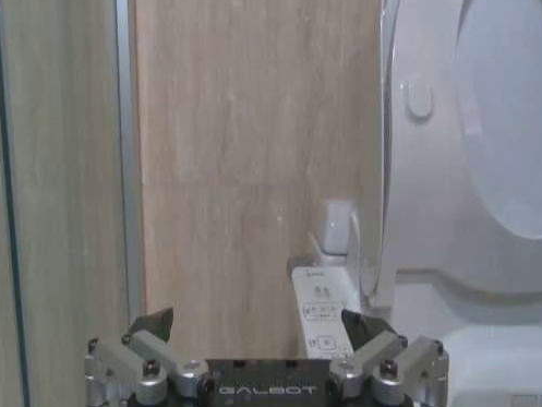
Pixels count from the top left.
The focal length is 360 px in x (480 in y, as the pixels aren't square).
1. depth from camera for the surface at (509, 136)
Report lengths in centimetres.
52.3 cm
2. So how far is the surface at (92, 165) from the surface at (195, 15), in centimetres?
31.8 cm
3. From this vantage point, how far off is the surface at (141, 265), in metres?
0.764 m
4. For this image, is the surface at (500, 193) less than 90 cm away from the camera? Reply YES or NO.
YES
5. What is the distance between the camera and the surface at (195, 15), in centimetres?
74.0 cm
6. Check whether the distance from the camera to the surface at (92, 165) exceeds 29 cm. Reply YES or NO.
YES
